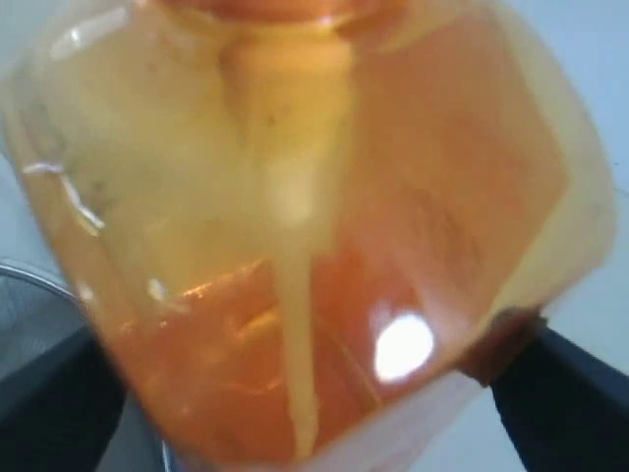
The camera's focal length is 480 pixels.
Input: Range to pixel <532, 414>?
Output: around 3.0 in
